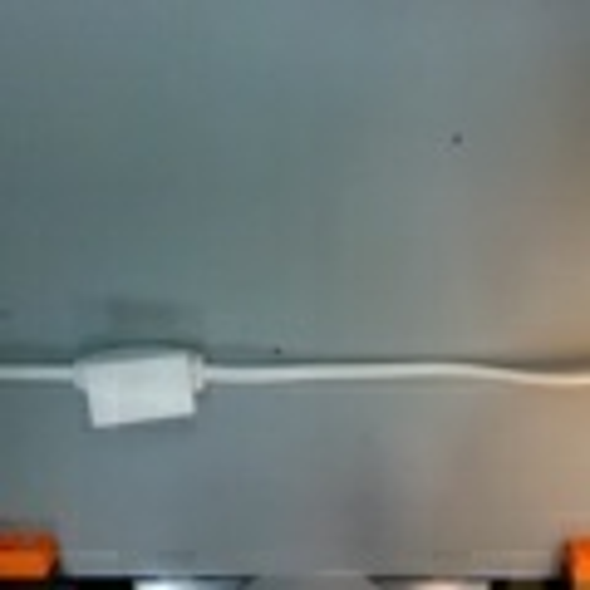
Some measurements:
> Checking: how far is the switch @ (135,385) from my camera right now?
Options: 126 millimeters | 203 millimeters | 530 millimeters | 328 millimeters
328 millimeters
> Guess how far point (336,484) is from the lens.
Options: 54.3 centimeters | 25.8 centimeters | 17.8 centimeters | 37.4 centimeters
37.4 centimeters
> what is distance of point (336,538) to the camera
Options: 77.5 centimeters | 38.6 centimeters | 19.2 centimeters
38.6 centimeters
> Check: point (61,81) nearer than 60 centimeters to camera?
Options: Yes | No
Yes
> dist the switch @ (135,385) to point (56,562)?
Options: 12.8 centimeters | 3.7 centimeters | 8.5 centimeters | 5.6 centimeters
12.8 centimeters
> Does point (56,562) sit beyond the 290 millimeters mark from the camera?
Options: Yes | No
Yes
